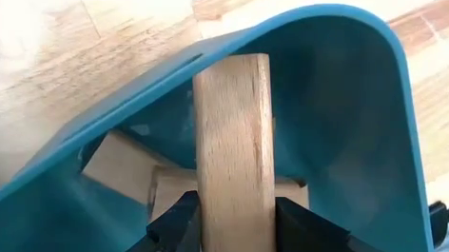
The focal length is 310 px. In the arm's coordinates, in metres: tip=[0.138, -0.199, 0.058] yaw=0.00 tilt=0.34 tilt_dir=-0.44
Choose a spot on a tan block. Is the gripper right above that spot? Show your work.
Tan block: pixel (234, 164)
Where the gripper would land: (238, 211)
Gap right in the picture ~ -0.004 m
Gap up in the picture ~ 0.022 m
Picture right, in the arm's axes = (cos(yaw), sin(yaw)) = (cos(0.00), sin(0.00)) = (1.000, 0.000)
Picture up, in the arm's axes = (-sin(yaw), cos(yaw)) = (0.000, 1.000)
Move = gap right * picture right + gap up * picture up = -0.004 * (1.000, 0.000) + 0.022 * (0.000, 1.000) = (-0.004, 0.022) m
New position = tip + move = (0.138, -0.199) + (-0.004, 0.022) = (0.134, -0.177) m
Distance to move = sqrt((-0.004)**2 + 0.022**2) = 0.022 m
Lined up (within 0.02 m)? 0.022 >= 0.02, so no
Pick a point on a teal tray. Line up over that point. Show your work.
Teal tray: pixel (360, 126)
Where the gripper would land: (238, 211)
Gap right in the picture ~ 0.053 m
Gap up in the picture ~ 0.023 m
Picture right, in the arm's axes = (cos(yaw), sin(yaw)) = (cos(0.00), sin(0.00)) = (1.000, 0.000)
Picture up, in the arm's axes = (-sin(yaw), cos(yaw)) = (0.000, 1.000)
Move = gap right * picture right + gap up * picture up = 0.053 * (1.000, 0.000) + 0.023 * (0.000, 1.000) = (0.053, 0.023) m
New position = tip + move = (0.138, -0.199) + (0.053, 0.023) = (0.191, -0.176) m
Distance to move = sqrt(0.053**2 + 0.023**2) = 0.058 m
Lined up before moving (within 0.02 m)? 0.058 >= 0.02, so no
